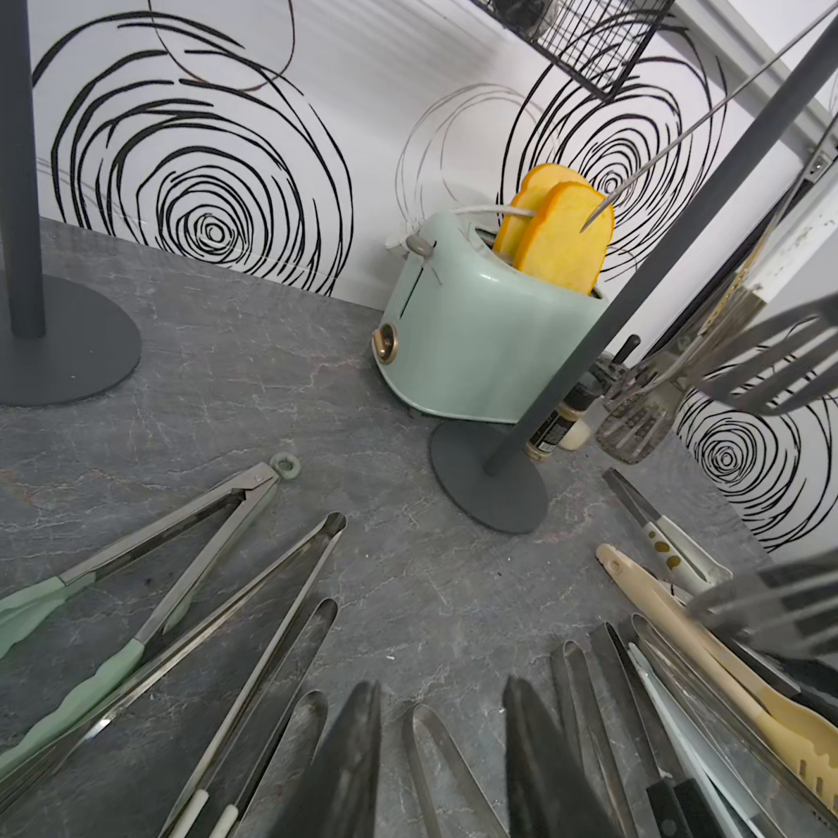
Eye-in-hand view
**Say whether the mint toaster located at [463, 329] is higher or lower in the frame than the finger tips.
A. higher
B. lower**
A

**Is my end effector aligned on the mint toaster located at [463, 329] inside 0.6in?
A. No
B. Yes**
A

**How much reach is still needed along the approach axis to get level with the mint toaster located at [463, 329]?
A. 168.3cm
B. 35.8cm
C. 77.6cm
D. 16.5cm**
B

